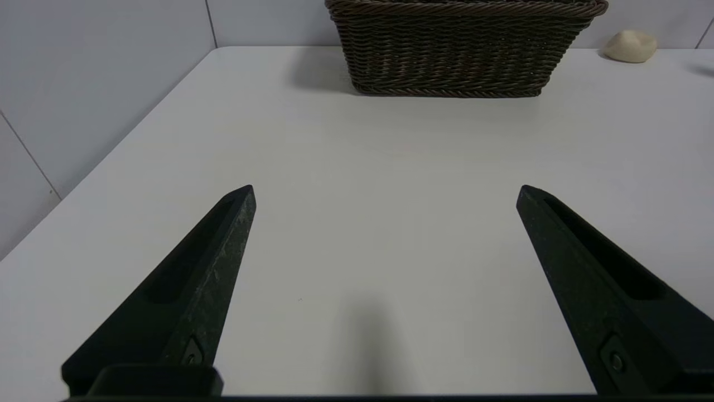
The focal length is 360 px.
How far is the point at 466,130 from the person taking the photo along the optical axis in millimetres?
391

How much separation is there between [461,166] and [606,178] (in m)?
0.133

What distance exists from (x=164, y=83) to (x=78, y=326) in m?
0.343

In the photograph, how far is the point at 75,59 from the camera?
336 mm

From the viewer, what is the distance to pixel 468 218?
29.5 cm

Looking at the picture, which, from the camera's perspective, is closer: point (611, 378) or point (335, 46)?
point (611, 378)

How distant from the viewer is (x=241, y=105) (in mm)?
441

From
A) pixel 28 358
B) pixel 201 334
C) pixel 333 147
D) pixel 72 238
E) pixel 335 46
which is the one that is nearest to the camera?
pixel 201 334

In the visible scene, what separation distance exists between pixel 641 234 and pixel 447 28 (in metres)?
0.266

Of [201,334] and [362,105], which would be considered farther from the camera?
[362,105]

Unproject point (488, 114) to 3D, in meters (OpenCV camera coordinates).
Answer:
(0.157, -0.097, 0.418)

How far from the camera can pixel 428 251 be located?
0.888 feet

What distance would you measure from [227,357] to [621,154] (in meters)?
0.402

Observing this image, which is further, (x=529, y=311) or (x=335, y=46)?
(x=335, y=46)

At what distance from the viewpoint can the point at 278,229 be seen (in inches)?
11.32

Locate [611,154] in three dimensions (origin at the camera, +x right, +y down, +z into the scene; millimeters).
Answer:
(260, -44, 359)

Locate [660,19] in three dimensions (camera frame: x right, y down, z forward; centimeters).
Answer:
(48.2, -28.0, 56.0)

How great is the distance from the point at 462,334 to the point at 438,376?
31 millimetres

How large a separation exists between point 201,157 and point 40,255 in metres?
0.150

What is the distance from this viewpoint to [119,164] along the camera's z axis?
354mm

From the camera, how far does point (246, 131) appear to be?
396 millimetres

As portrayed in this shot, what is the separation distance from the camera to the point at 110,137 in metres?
0.384

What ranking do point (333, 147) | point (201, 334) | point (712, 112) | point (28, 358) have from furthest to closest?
point (712, 112)
point (333, 147)
point (28, 358)
point (201, 334)
